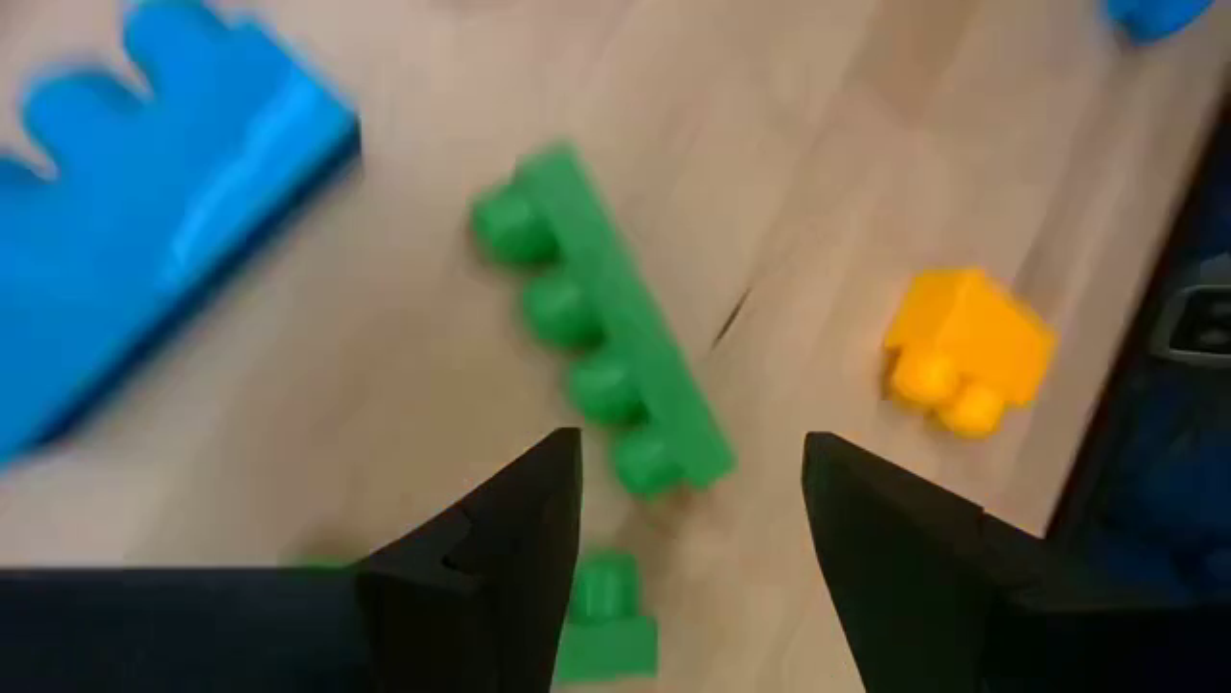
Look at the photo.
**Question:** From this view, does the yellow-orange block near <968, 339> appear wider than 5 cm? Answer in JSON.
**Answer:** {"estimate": true}

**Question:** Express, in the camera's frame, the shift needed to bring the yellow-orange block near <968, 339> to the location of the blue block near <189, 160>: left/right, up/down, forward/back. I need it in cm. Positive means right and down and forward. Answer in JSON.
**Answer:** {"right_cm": -26.1, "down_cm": -4.5, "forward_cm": -9.9}

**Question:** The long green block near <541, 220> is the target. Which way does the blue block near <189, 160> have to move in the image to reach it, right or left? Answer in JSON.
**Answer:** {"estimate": "right"}

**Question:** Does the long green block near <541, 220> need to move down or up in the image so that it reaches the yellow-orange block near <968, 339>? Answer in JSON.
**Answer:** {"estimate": "down"}

